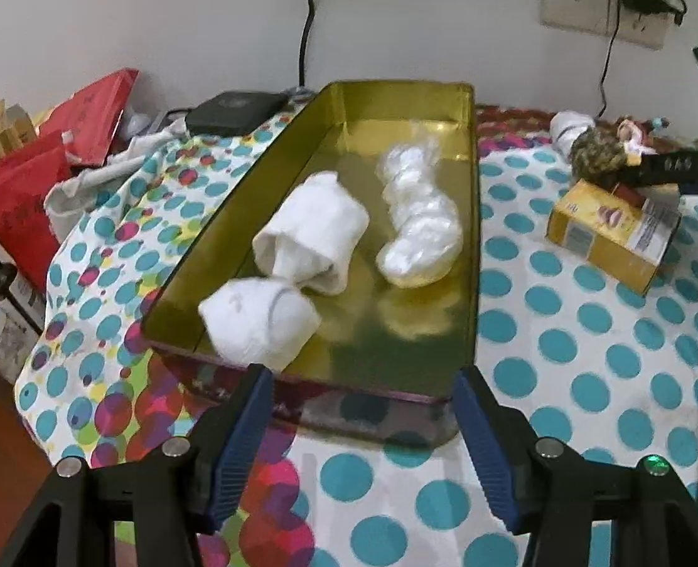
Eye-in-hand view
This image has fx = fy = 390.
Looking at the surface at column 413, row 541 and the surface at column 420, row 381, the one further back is the surface at column 420, row 381.
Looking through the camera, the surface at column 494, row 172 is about 316 mm away.
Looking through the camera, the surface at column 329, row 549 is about 140 mm away.
